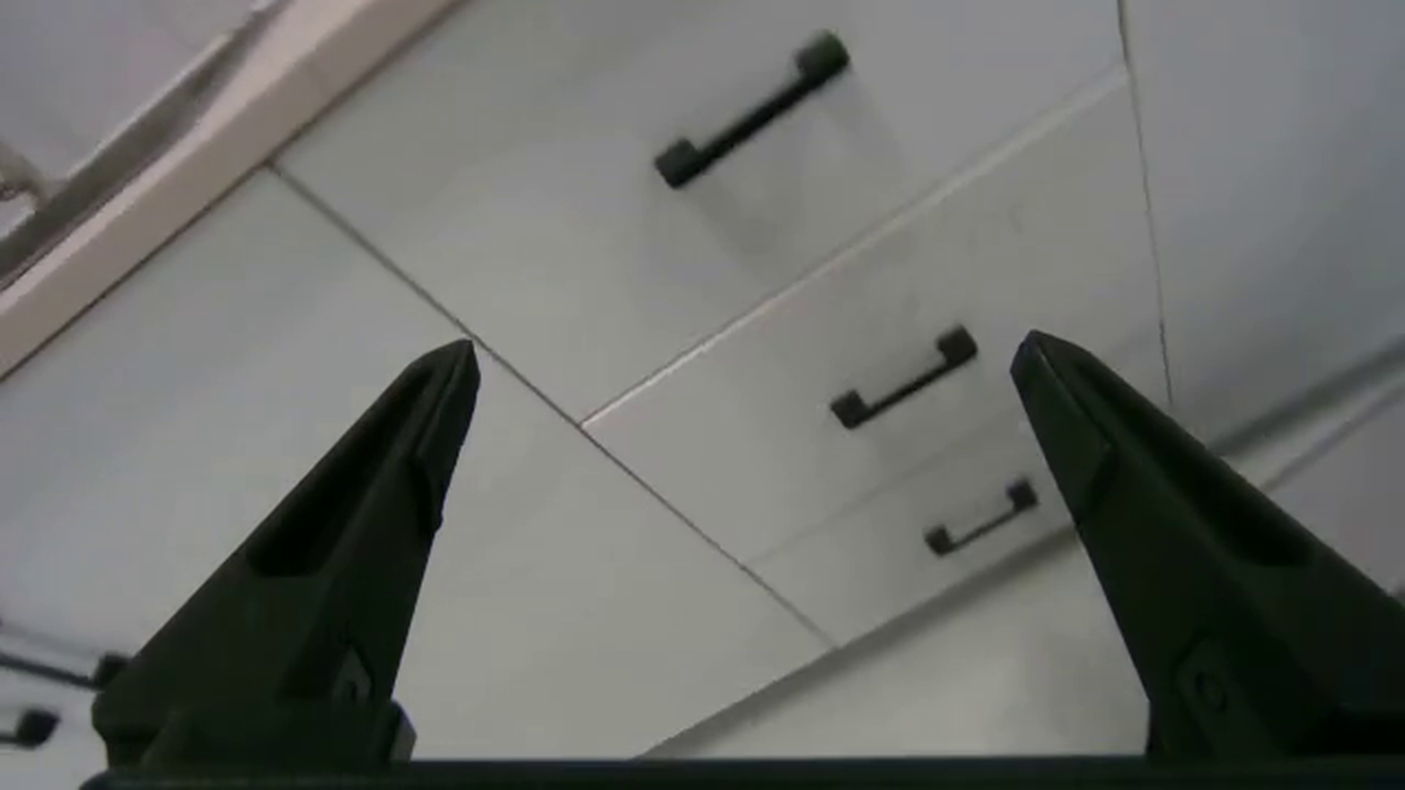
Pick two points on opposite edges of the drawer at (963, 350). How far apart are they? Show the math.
Real size ≈ 33.4 cm
Edges: (697, 524), (1147, 230)
Apparent size = √((1147 - 697)² + (524 - 230)²) = 538 px
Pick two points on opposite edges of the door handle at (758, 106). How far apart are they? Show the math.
Real size ≈ 10.0 cm
Edges: (663, 178), (842, 44)
Apparent size = √((842 - 663)² + (178 - 44)²) = 224 px
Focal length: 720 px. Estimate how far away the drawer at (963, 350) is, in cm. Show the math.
Depth = focal length · real size / apparent size = 720 · 33.4 / 538 = 44.7 cm
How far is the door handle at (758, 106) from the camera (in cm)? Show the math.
Depth = focal length · real size / apparent size = 720 · 10.0 / 224 = 32.1 cm
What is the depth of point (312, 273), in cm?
35.4
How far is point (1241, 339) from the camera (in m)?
0.490
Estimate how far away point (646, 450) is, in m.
0.454
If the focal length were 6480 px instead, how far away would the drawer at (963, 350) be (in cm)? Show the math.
Depth = focal length · real size / apparent size = 6480 · 33.4 / 538 = 402.3 cm
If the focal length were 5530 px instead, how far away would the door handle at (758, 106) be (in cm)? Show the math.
Depth = focal length · real size / apparent size = 5530 · 10.0 / 224 = 246.9 cm
